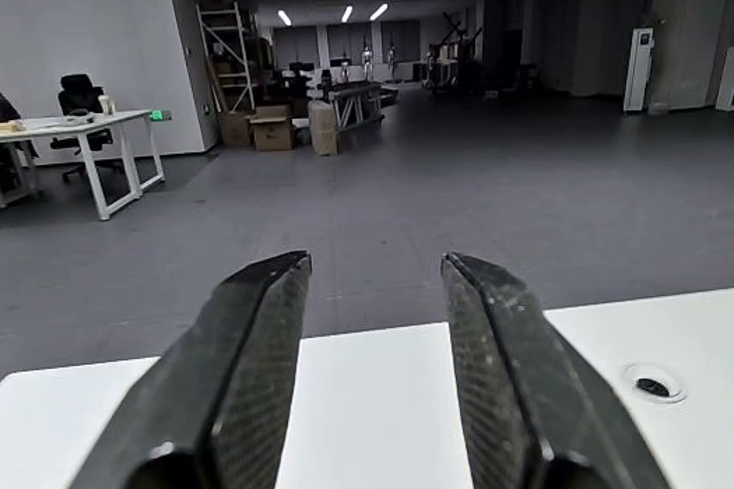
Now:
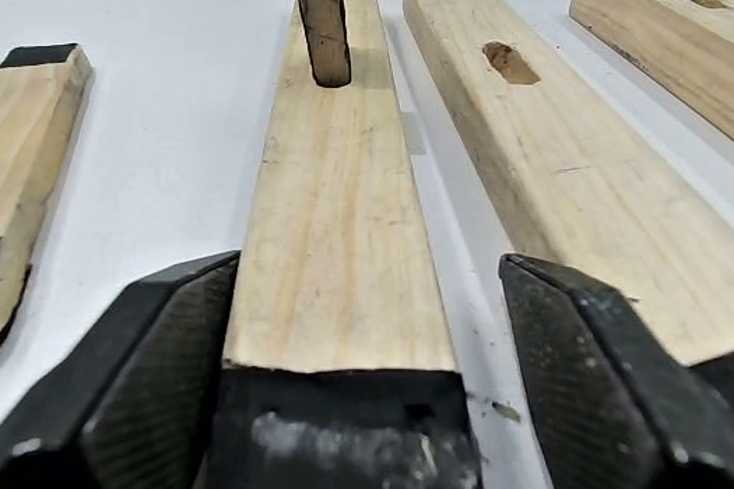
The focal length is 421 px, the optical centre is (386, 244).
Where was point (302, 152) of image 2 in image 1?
out of view
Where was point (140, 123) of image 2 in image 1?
out of view
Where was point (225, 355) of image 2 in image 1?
out of view
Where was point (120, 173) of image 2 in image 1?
out of view
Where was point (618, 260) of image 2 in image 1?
out of view
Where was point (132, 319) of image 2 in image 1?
on the gripper
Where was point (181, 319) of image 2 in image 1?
on the gripper
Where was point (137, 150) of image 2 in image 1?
out of view
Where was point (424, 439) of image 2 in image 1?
out of view
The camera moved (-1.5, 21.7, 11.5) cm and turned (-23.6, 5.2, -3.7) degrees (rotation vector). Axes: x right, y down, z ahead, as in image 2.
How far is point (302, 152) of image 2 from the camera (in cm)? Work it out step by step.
Same point in image 1: out of view, so can't triangulate
Depth ≈ 10.8 cm
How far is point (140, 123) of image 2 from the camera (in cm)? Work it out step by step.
Same point in image 1: out of view, so can't triangulate
Depth ≈ 14.8 cm
